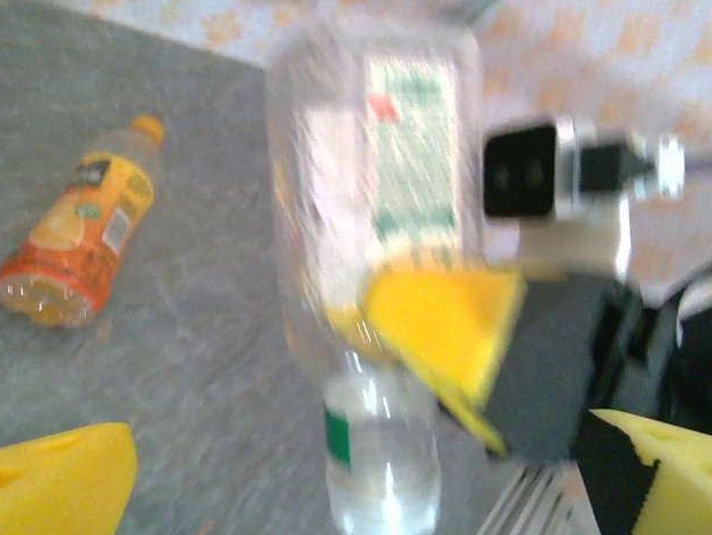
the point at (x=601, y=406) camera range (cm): 13
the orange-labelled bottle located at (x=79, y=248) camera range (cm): 30
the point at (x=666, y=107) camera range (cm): 61
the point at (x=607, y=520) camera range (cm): 8
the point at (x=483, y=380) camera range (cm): 11
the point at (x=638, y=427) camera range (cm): 8
